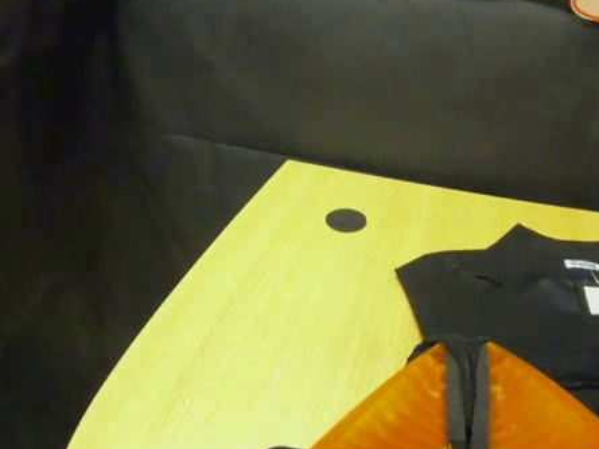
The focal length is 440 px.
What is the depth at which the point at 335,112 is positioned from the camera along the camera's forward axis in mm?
655

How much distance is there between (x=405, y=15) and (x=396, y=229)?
1.161 ft

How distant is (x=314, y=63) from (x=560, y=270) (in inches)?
19.42

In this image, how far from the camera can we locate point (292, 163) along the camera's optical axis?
67.4 cm

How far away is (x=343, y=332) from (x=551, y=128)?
468 millimetres

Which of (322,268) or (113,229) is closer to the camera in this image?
(322,268)

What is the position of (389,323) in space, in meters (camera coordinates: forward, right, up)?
(0.392, 0.079, -0.107)

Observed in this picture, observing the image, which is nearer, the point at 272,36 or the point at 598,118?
the point at 598,118

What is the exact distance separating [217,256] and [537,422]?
1.387ft

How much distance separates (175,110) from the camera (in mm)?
753

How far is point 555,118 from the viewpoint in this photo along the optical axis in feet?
1.756

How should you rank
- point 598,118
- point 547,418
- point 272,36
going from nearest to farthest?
point 547,418
point 598,118
point 272,36

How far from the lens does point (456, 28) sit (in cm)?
52.3

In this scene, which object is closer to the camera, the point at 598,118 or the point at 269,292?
the point at 269,292

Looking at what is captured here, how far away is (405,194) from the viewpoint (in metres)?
0.597

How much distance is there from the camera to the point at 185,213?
87.7 cm

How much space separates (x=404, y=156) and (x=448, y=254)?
0.866ft

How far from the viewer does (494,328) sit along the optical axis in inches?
13.69

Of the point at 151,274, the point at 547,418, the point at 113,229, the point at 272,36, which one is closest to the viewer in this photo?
the point at 547,418

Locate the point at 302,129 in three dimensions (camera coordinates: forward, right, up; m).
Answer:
(0.689, 0.000, 0.173)

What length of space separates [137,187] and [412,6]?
0.677 m

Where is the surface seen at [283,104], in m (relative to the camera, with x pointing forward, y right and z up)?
(0.677, -0.034, 0.217)

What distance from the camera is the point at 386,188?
609 mm
